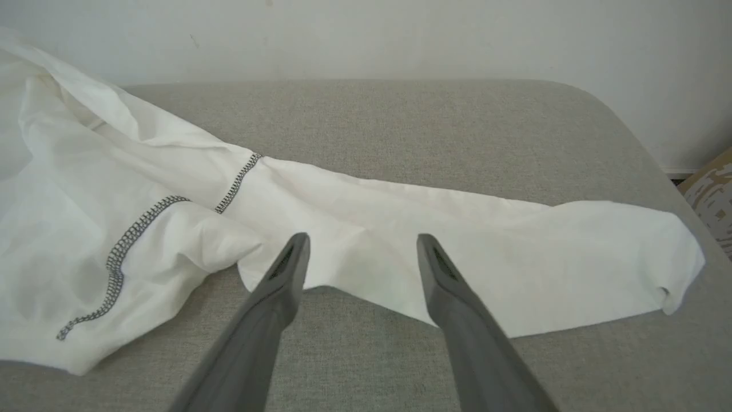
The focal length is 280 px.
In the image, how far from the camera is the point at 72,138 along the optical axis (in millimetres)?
193

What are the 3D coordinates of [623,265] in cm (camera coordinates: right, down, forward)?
(18.0, 4.2, 18.9)

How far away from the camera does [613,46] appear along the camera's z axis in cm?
39.1

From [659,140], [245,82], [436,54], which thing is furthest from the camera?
[659,140]

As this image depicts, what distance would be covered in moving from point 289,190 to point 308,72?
0.31m

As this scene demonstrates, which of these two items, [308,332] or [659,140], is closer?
[308,332]

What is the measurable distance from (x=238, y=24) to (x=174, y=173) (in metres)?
0.27

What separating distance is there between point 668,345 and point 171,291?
304mm

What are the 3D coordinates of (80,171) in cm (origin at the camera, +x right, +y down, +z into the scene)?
(-18.9, -2.2, 18.3)

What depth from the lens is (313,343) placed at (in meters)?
0.16

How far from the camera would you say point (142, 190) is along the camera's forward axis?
0.564 feet

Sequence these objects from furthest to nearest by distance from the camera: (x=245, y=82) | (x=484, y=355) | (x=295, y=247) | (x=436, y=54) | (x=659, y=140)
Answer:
(x=659, y=140) → (x=436, y=54) → (x=245, y=82) → (x=295, y=247) → (x=484, y=355)

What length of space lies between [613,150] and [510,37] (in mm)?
217

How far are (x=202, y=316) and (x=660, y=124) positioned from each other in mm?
769

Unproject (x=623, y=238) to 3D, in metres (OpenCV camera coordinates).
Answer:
(0.185, 0.024, 0.195)

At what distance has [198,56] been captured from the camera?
16.60 inches

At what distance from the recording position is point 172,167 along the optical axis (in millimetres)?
237

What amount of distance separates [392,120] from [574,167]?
0.17 meters

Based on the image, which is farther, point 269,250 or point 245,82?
point 245,82

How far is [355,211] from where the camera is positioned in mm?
205

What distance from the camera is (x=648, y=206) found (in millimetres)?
233

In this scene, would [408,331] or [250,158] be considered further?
[250,158]

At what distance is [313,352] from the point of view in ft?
0.52
